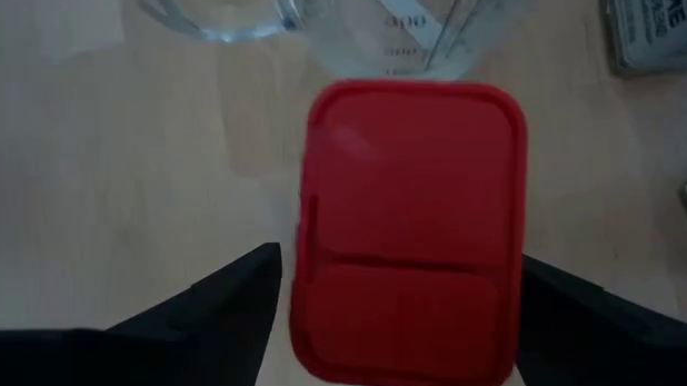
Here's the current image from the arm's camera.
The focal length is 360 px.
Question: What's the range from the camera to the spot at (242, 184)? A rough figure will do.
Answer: Approximately 165 millimeters.

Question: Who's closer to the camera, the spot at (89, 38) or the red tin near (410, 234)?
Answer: The red tin near (410, 234).

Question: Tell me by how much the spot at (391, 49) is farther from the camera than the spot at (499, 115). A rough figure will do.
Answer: Approximately 85 millimeters.

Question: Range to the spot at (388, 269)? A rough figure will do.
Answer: Approximately 75 millimeters.

